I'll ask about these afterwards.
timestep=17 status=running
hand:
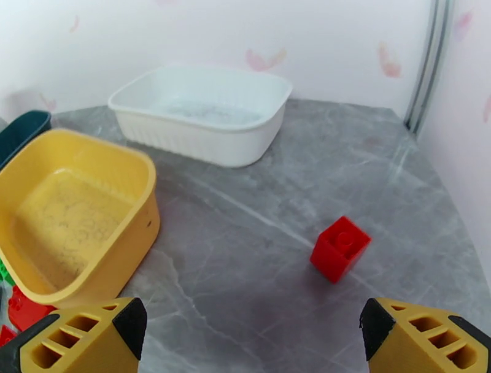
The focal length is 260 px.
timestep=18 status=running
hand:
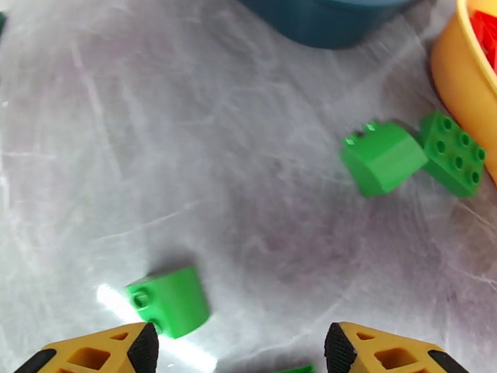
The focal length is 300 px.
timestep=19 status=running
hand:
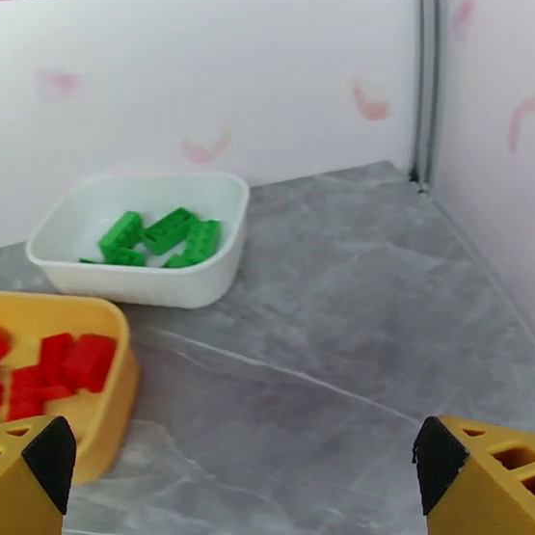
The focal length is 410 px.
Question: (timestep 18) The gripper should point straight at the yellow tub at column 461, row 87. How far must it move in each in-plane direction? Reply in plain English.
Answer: Move the gripper 12.5 cm right and 8.1 cm up.

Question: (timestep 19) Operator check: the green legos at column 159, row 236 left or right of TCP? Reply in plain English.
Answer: Left.

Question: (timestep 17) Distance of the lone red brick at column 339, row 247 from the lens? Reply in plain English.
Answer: Depth: 18.4 cm.

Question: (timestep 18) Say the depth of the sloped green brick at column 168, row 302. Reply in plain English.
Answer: The depth is 13.2 cm.

